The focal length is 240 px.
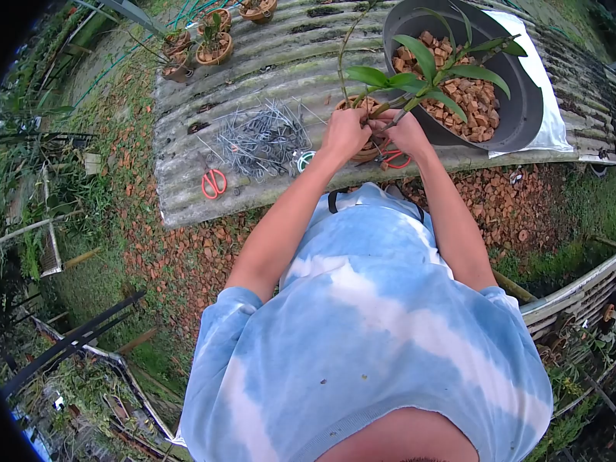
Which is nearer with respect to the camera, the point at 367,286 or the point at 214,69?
the point at 367,286

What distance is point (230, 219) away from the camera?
1.42 m

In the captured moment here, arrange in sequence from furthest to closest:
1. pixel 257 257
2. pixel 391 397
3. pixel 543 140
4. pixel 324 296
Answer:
pixel 543 140, pixel 257 257, pixel 324 296, pixel 391 397

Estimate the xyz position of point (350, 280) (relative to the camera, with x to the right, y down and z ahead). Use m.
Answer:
(0.048, 0.057, 0.264)

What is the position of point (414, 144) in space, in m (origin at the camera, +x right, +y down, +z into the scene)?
(0.197, -0.165, 0.391)

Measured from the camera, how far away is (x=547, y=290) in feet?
3.41

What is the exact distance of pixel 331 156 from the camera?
1.271 ft

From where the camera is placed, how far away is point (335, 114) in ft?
1.30

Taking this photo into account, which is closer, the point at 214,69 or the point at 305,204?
the point at 305,204

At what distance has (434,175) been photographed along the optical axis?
1.231ft

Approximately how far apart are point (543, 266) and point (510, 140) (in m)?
1.46

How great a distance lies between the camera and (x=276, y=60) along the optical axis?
0.70 metres

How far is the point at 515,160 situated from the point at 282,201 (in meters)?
0.92

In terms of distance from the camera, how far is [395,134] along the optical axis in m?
0.41

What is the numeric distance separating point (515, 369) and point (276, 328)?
0.845 ft

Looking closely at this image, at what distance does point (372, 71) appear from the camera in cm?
26.8

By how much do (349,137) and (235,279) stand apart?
30.2 cm

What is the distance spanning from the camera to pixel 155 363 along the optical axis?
167.0 centimetres

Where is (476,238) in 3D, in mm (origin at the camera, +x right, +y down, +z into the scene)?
(283, 12, 326)

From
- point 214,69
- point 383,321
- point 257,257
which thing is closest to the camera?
point 383,321

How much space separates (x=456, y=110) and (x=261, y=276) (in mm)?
377

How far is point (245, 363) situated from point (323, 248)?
0.691 feet

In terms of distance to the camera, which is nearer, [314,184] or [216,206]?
[314,184]
